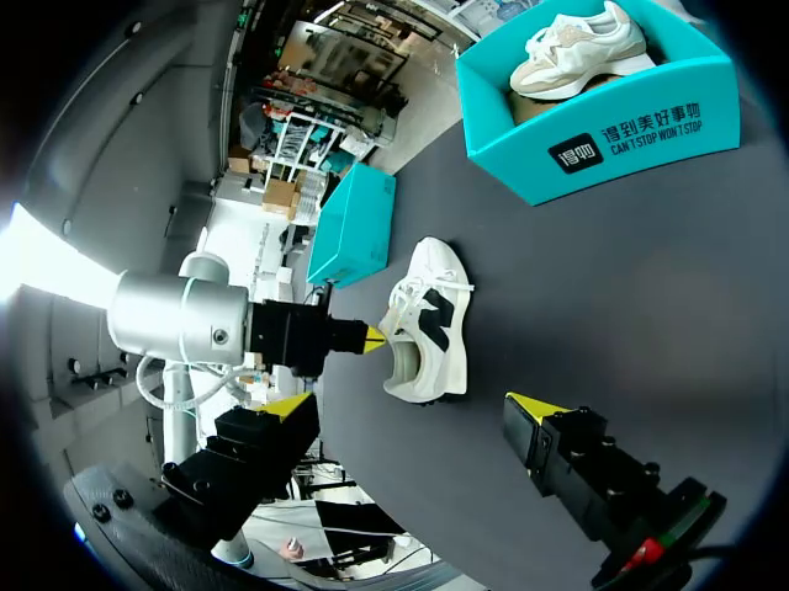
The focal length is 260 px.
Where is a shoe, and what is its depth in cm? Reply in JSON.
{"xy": [421, 325], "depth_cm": 38.4}
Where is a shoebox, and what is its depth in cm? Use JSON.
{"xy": [551, 142], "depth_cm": 20.5}
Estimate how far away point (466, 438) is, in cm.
37.1
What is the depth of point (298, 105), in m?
2.247
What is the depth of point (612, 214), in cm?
23.3
